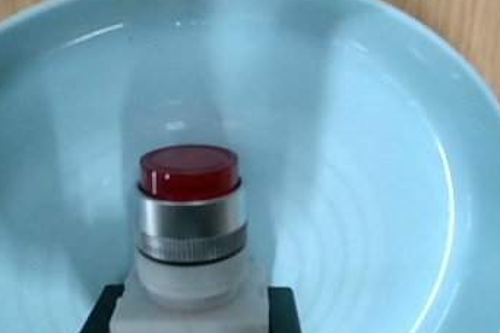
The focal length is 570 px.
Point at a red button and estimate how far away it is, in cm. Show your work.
Location: (180, 173)
Edges: (141, 173), (237, 173)
Apparent size = 237 - 141 = 96 px
Physical size ≈ 2.2 cm
Distance from the camera = focal length · physical size / apparent size = 570 · 2.2 / 96 = 13.1 cm
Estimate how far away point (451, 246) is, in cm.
17.4
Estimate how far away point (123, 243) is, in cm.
15.9
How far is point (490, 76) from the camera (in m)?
0.162
